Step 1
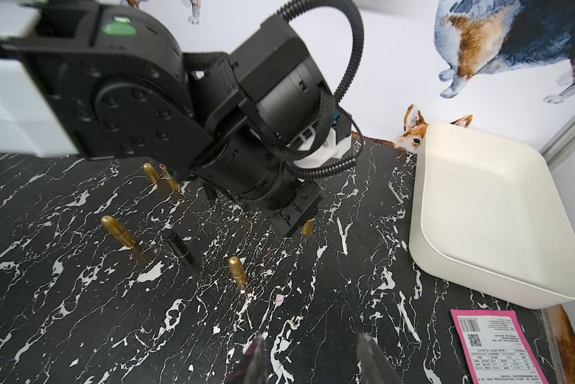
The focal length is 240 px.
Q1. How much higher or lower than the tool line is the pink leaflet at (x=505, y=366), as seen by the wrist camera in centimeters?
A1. 25.2 down

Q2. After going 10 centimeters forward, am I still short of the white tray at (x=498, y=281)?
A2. yes

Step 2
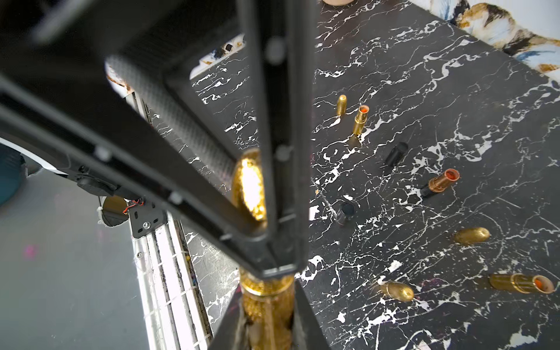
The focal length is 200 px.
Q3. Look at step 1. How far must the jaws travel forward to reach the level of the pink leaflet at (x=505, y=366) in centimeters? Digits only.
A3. 15.6

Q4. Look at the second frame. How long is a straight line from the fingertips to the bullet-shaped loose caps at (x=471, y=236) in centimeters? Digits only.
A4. 31.5

